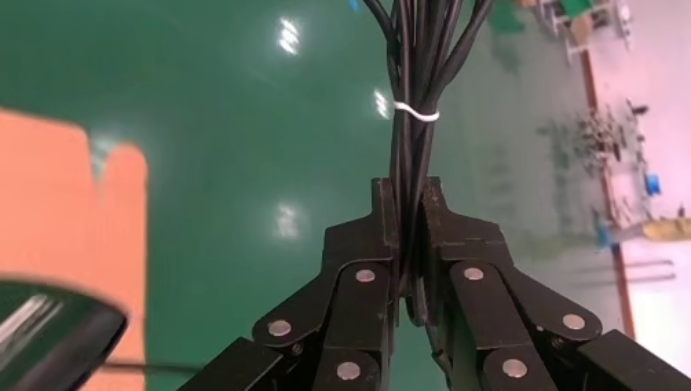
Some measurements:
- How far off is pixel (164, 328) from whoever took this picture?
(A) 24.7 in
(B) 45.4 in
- (A) 24.7 in
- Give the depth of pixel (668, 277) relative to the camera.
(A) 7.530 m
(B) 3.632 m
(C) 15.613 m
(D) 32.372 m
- (B) 3.632 m
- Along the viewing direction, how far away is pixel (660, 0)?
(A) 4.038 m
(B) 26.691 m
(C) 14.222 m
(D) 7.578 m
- (A) 4.038 m
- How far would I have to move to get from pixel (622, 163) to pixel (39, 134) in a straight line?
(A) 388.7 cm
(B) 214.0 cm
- (A) 388.7 cm
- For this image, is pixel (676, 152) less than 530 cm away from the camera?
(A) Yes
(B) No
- (A) Yes
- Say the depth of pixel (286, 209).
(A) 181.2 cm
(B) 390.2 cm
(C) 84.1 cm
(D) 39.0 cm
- (C) 84.1 cm
